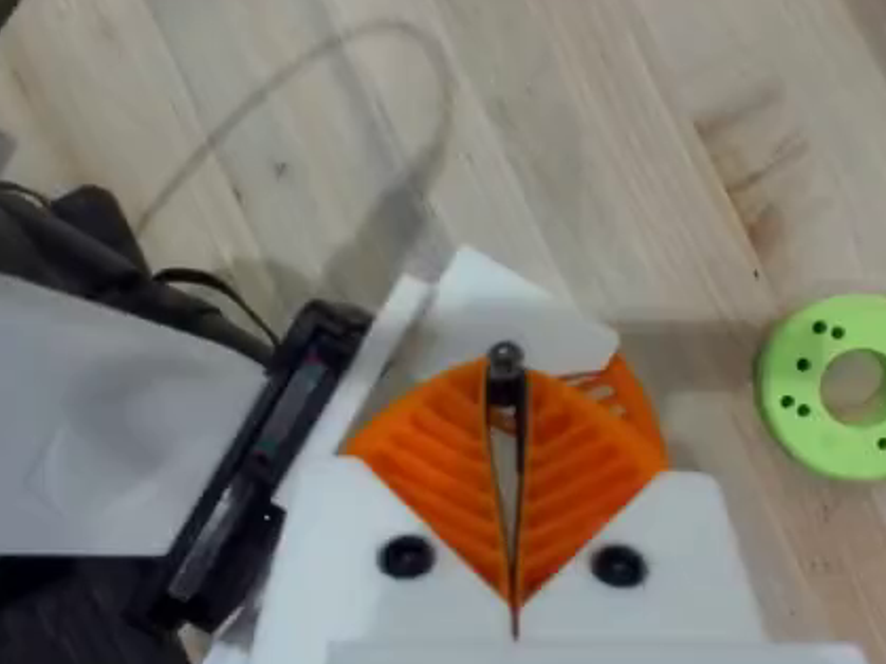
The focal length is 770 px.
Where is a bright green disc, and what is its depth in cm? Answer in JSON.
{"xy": [863, 449], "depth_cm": 36.5}
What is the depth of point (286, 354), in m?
0.204
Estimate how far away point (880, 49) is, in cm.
38.0
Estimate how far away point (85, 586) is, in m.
1.253
